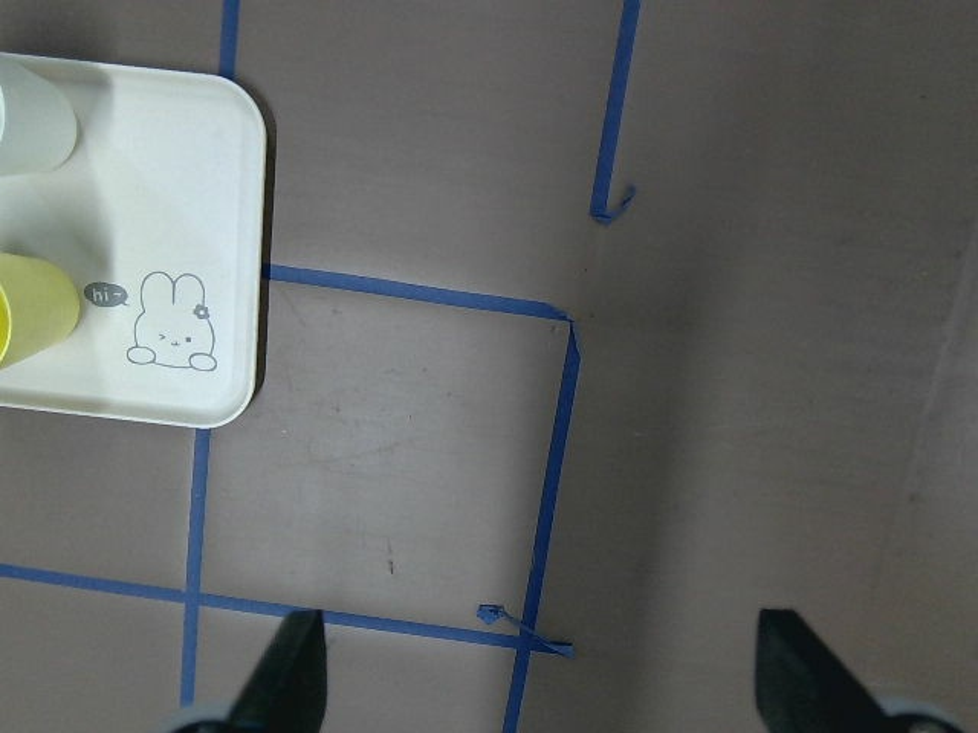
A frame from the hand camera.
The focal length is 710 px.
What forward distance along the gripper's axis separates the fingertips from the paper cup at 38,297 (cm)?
About 26.4 cm
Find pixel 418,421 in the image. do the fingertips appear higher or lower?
Lower
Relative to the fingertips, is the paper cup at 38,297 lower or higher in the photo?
Higher
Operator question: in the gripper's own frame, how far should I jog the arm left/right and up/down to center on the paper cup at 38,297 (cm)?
28.2 cm left / 7.1 cm up
